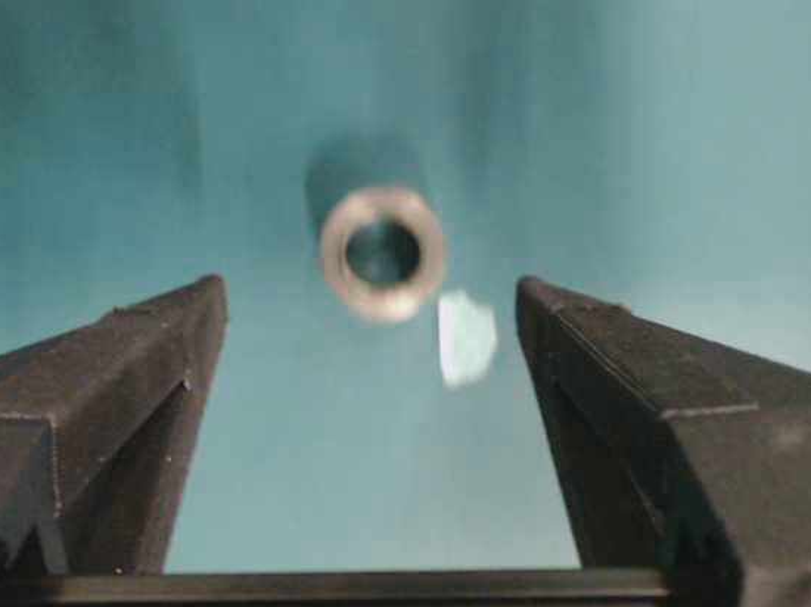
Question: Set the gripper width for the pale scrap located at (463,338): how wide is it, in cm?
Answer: 1.2 centimetres

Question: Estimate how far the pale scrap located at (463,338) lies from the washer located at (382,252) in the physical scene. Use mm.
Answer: 26 millimetres

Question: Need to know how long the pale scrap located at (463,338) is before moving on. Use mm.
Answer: 19 millimetres

